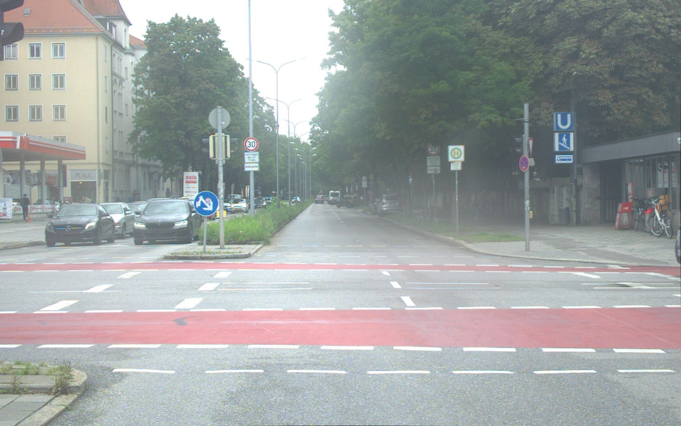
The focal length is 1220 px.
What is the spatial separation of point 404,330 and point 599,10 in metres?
34.2

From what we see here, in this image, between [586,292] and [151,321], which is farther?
[586,292]

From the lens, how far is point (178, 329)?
13734 mm

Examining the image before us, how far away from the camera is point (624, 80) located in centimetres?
4604

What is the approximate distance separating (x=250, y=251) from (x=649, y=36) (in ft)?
76.9

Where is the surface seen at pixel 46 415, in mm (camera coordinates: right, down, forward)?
(-1949, 1370, 8119)

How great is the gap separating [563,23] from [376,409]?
40119 millimetres

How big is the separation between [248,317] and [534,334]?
3.63 meters

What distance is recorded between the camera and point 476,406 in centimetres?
882

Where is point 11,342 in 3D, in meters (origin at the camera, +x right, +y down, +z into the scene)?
(-3.43, 1.39, 12.75)

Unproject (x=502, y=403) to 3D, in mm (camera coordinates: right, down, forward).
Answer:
(1207, 1421, 8955)

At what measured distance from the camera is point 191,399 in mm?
9119

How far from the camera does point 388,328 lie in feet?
45.2

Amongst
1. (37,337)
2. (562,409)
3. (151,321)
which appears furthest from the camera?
(151,321)

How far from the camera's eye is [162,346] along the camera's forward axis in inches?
480

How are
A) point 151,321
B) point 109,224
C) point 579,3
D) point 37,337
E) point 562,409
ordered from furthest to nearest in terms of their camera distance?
point 579,3 → point 109,224 → point 151,321 → point 37,337 → point 562,409

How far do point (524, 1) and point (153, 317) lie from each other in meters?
38.4

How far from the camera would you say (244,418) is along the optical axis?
330 inches

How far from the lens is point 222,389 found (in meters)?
9.52

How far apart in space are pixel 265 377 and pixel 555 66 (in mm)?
39320

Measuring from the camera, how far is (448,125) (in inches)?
1843

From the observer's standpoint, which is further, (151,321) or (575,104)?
(575,104)
